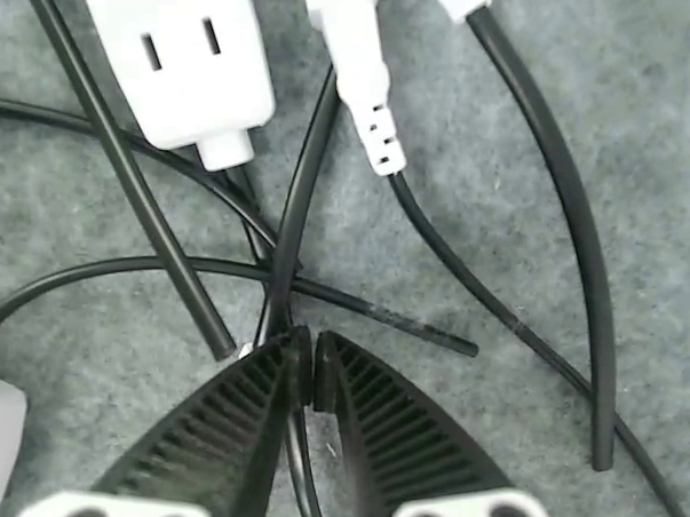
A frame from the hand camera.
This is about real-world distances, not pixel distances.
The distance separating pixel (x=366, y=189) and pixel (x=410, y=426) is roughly 58 mm.
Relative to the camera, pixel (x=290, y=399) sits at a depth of 114 mm.
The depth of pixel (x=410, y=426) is 95 mm.
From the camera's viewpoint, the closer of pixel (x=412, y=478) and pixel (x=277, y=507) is pixel (x=412, y=478).
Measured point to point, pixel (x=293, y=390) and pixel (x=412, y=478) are 38 mm apart.
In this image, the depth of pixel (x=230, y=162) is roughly 118 mm.
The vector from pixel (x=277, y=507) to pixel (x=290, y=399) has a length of 42 mm.
